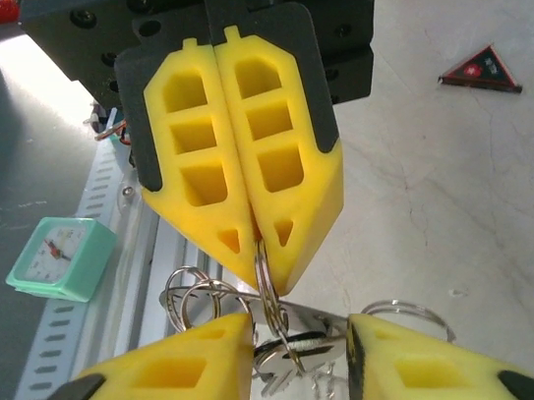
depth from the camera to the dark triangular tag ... 34.8cm
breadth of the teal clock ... 6.8cm
